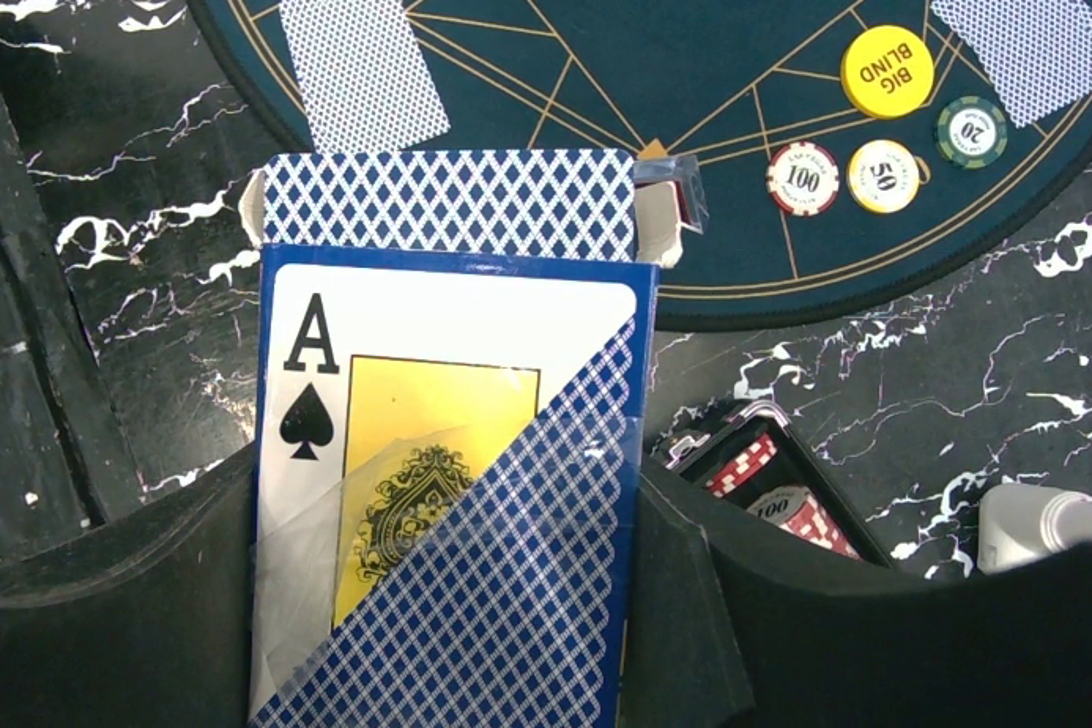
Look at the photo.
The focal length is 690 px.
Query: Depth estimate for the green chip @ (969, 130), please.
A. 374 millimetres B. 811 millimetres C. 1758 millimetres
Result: A
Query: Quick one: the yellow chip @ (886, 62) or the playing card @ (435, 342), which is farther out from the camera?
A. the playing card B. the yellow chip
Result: B
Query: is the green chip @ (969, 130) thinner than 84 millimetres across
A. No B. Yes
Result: B
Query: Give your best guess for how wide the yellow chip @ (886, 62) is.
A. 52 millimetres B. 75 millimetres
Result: A
